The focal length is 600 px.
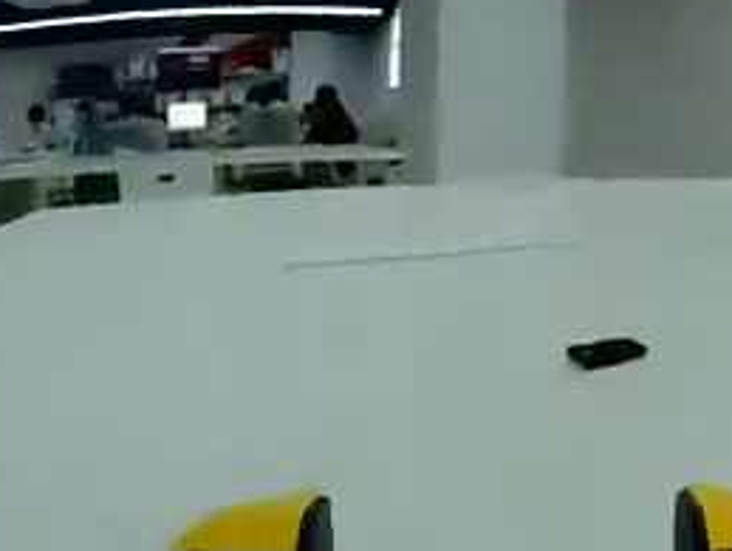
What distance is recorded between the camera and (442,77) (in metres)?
2.69

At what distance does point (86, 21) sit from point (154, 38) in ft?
2.33

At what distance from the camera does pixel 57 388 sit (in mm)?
280

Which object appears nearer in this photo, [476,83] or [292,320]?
[292,320]

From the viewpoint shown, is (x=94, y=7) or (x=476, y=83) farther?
(x=94, y=7)

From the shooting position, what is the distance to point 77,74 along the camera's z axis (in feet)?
15.62

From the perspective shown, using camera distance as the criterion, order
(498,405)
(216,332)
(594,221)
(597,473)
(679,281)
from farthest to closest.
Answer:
(594,221)
(679,281)
(216,332)
(498,405)
(597,473)

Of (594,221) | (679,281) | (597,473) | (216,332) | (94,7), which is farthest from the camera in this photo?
(94,7)

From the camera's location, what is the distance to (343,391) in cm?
28.0

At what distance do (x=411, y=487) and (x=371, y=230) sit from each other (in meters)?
0.48

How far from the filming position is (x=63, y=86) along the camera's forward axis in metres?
4.81

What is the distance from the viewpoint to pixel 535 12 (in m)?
2.70

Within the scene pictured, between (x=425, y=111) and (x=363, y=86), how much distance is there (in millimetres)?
2540

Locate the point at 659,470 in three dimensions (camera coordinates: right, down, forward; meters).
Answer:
(0.103, 0.074, 0.192)

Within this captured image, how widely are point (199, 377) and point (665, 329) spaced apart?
0.874 feet

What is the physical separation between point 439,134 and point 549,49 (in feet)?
2.41

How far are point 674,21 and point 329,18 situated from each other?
10.799ft

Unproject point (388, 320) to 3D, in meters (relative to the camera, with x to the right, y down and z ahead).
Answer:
(0.014, 0.028, 0.374)

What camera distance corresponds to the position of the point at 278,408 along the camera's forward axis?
0.27 m

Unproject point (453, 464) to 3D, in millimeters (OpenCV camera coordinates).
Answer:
(30, 71, 214)

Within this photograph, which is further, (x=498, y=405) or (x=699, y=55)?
(x=699, y=55)

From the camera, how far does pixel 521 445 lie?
223mm

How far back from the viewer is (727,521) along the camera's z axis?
84 mm
